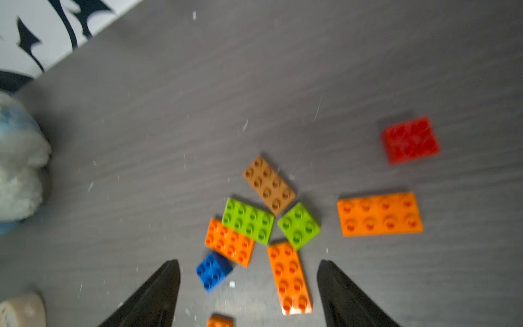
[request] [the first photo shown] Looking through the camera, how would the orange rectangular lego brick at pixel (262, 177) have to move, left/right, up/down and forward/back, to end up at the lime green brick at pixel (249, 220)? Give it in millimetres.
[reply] Left 16 millimeters, then down 49 millimeters, then forward 1 millimeter
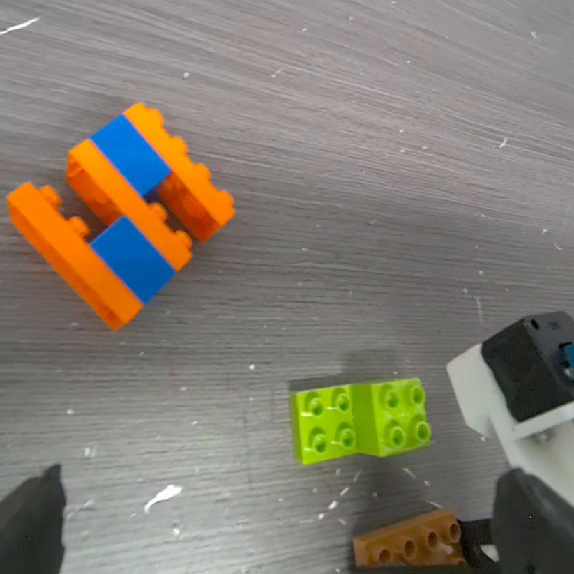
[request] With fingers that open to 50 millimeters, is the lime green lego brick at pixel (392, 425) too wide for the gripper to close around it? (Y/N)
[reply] N
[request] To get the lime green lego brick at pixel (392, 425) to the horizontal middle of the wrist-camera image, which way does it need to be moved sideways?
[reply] Left
